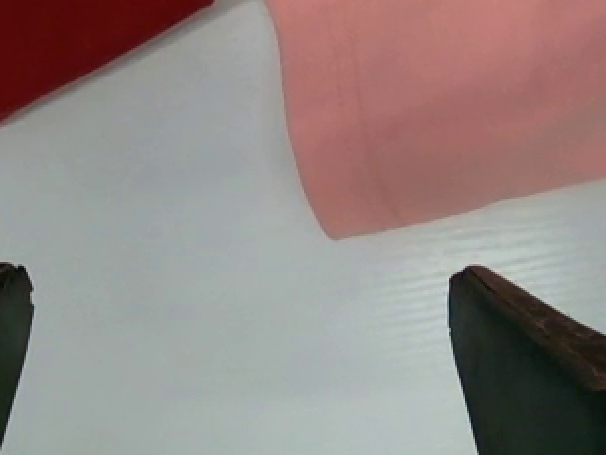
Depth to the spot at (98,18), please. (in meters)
0.26
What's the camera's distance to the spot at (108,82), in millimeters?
299
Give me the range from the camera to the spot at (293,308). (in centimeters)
30
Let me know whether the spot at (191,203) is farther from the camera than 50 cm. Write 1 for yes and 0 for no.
0
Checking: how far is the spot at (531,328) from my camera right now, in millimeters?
107
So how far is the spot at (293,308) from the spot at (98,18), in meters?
0.13
